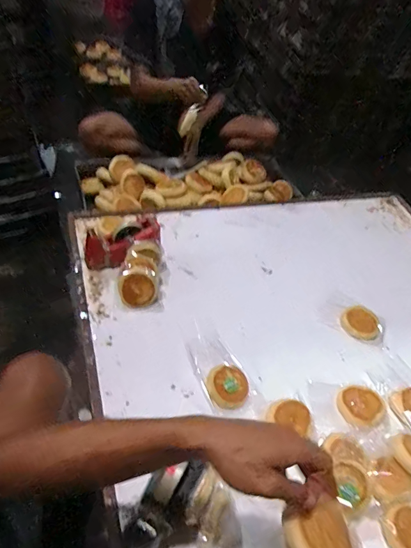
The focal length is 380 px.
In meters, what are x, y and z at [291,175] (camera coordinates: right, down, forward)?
(0.417, -0.479, 1.943)

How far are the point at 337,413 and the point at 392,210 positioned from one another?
85.6 cm

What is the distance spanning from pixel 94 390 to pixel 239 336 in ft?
1.312

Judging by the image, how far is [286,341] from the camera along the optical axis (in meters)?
1.034

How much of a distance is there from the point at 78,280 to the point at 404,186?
1656mm

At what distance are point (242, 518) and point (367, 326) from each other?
0.562m

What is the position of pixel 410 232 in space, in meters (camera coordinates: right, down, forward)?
(0.676, -0.133, 1.316)

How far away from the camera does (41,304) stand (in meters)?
1.033

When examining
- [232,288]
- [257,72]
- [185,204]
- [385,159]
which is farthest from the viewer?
[385,159]

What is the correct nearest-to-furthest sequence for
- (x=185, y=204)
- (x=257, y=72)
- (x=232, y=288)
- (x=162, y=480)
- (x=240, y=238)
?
(x=162, y=480) < (x=232, y=288) < (x=240, y=238) < (x=185, y=204) < (x=257, y=72)

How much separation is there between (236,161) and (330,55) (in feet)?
1.973

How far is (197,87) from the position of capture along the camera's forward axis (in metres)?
1.320

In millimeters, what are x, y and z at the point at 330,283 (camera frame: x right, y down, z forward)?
(365, 31, 1147)

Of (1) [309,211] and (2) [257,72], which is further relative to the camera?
(2) [257,72]

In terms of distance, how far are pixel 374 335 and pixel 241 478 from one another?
29.92 inches

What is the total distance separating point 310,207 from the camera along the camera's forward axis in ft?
4.447

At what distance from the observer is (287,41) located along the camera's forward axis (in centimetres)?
151.5

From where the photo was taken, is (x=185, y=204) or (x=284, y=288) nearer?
(x=284, y=288)

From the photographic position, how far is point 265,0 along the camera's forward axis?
1347 millimetres

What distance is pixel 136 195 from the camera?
4.285 ft

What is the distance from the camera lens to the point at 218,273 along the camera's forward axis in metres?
1.116

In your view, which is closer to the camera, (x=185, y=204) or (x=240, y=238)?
(x=240, y=238)

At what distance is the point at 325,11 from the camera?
4.819 ft
